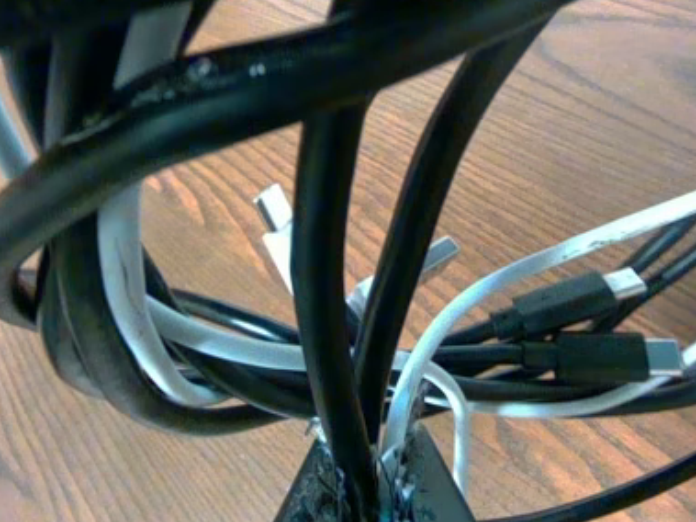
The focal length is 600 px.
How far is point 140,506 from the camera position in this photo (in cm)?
31.3

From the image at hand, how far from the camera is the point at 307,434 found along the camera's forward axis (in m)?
0.303

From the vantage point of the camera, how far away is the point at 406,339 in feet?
1.034

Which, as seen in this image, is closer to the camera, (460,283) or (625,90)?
(460,283)

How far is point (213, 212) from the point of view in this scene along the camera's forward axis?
0.419 m

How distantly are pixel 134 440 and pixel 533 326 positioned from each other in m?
0.268

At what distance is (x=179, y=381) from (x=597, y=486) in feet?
0.690

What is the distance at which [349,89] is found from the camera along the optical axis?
55 mm

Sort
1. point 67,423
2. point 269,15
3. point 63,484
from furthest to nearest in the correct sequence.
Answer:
1. point 269,15
2. point 67,423
3. point 63,484

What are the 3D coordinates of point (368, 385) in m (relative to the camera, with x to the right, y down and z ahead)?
(0.003, 0.019, 0.093)

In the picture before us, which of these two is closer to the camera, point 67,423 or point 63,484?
point 63,484

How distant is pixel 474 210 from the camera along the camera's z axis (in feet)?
1.136

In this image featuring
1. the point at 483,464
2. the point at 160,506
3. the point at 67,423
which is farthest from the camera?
the point at 67,423

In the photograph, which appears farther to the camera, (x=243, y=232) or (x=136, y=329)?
(x=243, y=232)

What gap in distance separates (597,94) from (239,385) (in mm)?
332

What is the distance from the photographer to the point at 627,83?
36.1 cm

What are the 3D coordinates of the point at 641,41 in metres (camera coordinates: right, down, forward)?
(0.187, -0.140, 0.376)

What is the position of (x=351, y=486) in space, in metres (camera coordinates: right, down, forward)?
(0.001, 0.031, 0.082)

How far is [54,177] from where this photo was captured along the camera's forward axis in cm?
6.1

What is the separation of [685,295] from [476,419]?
116 mm

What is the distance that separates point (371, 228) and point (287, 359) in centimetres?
25.4

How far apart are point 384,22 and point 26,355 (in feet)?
1.382

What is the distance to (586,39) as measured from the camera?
0.393 meters
